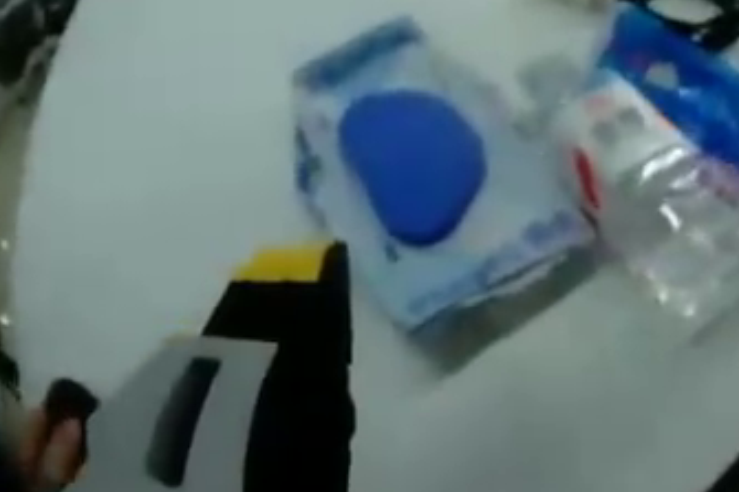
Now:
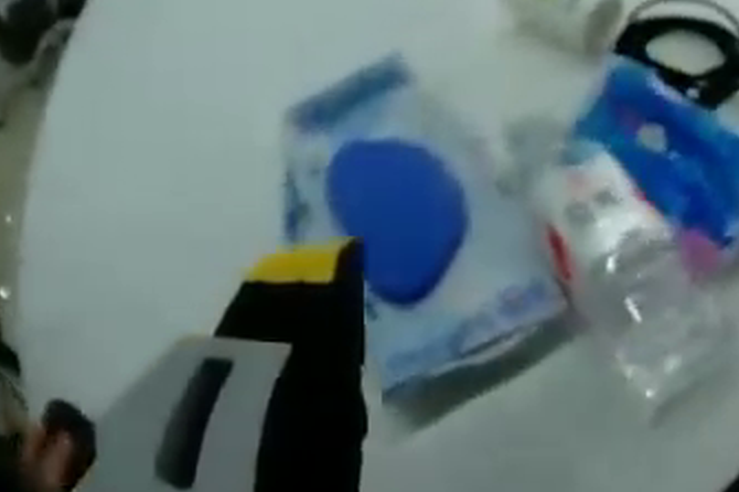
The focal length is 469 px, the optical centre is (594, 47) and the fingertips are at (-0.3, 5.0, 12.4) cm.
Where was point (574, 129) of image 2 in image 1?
[589, 67]
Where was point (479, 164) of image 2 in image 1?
[495, 109]
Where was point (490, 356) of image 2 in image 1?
[520, 285]
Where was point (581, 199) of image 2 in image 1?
[606, 119]
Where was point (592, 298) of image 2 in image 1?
[621, 221]
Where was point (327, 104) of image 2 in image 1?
[336, 63]
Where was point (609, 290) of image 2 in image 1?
[643, 200]
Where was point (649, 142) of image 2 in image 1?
[660, 80]
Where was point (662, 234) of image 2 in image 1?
[687, 152]
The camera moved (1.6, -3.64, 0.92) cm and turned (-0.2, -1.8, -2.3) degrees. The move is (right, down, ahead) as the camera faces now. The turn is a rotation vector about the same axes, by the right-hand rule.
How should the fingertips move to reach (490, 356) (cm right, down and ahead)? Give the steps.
Match in image 1: (520, 285)
Lens distortion: too large to triangulate
Depth: about 17.1 cm
Right of the camera: about -4.6 cm
Down from the camera: about 13.6 cm
Offset = (right, down, depth) - fingertips = (-4.6, 13.6, 17.1) - (-0.3, 5.0, 12.4) = (-4.3, 8.6, 4.7) cm
Is that point where the fingertips would close? no
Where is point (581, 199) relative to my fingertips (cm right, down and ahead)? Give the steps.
Match in image 1: (606, 119)
Lens distortion: too large to triangulate
Depth: about 20.3 cm
Right of the camera: about -0.6 cm
Down from the camera: about 6.8 cm
Offset = (right, down, depth) - fingertips = (-0.6, 6.8, 20.3) - (-0.3, 5.0, 12.4) = (-0.3, 1.8, 7.9) cm
Is that point where the fingertips would close? no
